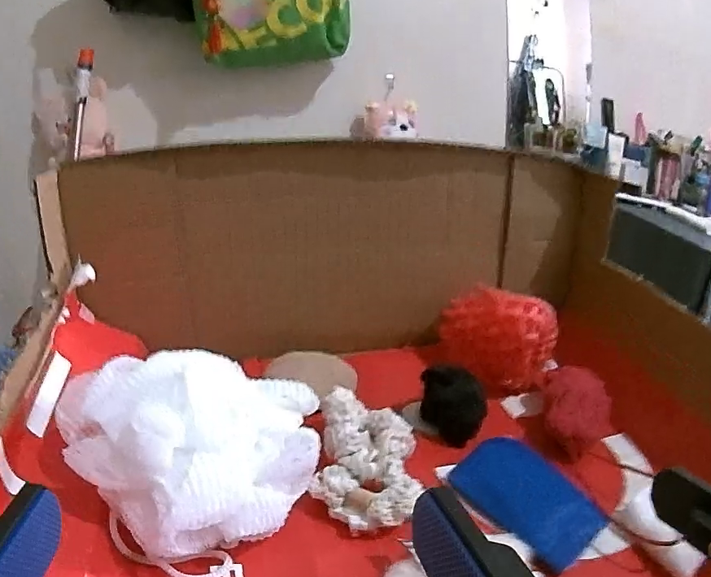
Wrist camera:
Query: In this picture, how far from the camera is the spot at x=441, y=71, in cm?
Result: roughly 118.3 centimeters
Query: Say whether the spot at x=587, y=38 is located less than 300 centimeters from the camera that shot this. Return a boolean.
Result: true
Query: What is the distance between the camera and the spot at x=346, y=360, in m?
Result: roughly 0.323 meters
